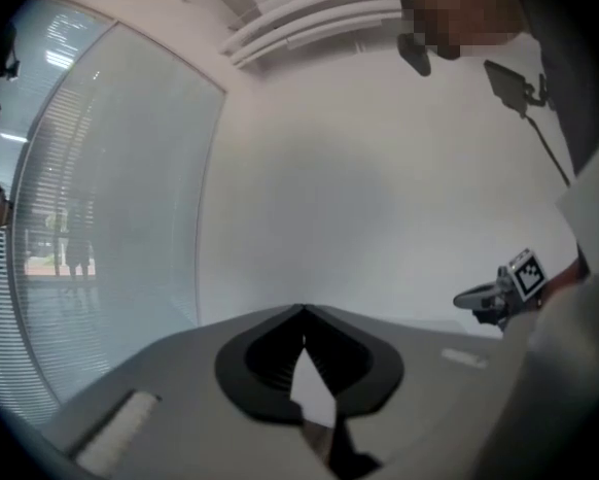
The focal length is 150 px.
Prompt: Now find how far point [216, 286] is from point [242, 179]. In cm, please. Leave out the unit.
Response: 75.7

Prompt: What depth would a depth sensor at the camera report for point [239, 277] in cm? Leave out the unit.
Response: 103.6

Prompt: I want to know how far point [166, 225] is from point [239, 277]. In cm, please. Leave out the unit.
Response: 57.5

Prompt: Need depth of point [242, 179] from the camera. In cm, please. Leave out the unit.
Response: 99.9

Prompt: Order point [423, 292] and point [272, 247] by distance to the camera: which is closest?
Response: point [423, 292]

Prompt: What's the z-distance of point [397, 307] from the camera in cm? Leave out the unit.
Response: 65.3

